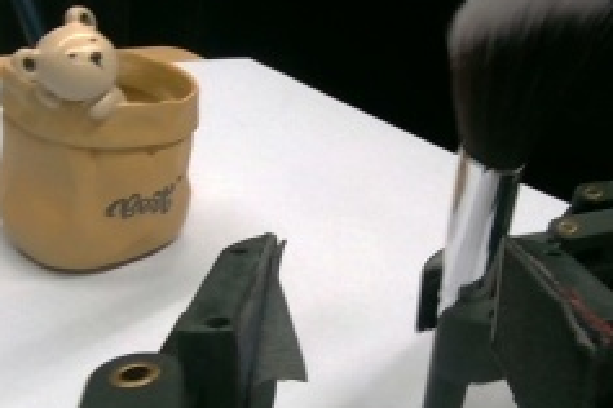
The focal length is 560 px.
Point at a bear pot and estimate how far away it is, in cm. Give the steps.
Pixel: (96, 163)
Endpoints: (89, 269), (102, 34)
Apparent size = √((102 - 89)² + (269 - 34)²) = 235 px
True size ≈ 9.7 cm
Depth = focal length × true size / apparent size = 560 × 9.7 / 235 = 23.1 cm
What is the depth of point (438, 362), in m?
0.143
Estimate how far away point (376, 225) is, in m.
0.352
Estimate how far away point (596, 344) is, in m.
0.071
